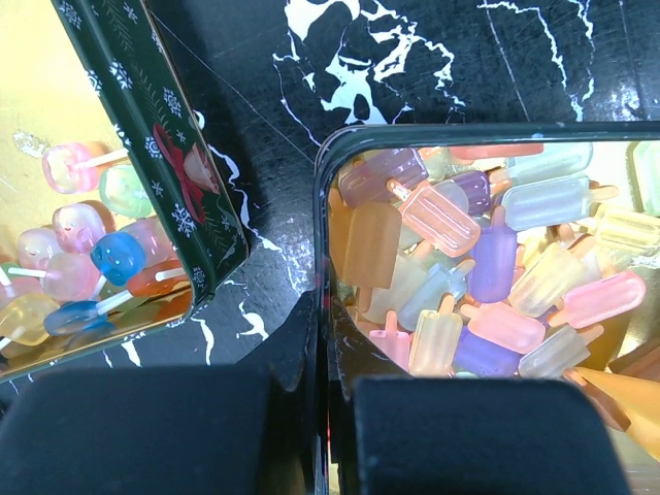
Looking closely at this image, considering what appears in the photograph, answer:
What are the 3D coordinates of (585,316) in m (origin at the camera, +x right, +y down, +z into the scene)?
(0.095, 0.024, 0.150)

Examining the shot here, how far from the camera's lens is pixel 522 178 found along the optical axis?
134 mm

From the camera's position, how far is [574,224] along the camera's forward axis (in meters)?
0.14

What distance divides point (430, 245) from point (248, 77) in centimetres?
9.6

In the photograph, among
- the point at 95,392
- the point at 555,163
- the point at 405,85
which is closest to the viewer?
the point at 95,392

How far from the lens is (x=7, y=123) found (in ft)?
0.56

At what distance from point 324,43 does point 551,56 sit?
0.08 metres

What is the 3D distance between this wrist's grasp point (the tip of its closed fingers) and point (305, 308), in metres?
0.02

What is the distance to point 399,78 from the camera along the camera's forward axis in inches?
6.01

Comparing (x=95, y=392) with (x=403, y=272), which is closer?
(x=95, y=392)

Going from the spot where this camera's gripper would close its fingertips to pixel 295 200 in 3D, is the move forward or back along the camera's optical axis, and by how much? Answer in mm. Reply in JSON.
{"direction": "forward", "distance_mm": 21}

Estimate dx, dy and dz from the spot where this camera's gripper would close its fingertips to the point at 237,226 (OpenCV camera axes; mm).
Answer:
(-38, -30, 23)

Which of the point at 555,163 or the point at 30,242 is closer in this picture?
the point at 555,163

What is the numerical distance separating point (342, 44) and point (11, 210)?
16.5cm

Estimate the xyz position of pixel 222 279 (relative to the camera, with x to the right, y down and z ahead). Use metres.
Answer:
(-0.040, 0.010, 0.146)

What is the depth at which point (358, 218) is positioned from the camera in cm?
14.3

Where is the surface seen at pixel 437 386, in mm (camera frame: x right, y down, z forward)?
(9, 11, 34)

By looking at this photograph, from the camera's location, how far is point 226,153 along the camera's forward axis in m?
0.17

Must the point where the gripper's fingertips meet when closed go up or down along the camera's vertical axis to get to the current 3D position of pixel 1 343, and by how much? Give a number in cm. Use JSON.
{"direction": "down", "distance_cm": 2.0}

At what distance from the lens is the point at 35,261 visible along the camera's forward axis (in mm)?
174

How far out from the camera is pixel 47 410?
0.03 metres

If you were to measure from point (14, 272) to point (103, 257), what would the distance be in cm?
4.7

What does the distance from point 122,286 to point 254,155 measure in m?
0.08

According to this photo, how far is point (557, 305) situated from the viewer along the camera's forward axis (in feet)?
0.48

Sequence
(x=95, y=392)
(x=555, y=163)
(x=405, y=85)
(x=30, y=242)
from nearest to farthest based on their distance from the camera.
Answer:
(x=95, y=392) < (x=555, y=163) < (x=405, y=85) < (x=30, y=242)

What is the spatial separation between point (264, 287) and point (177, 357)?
6.0cm

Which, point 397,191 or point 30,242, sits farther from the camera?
point 30,242
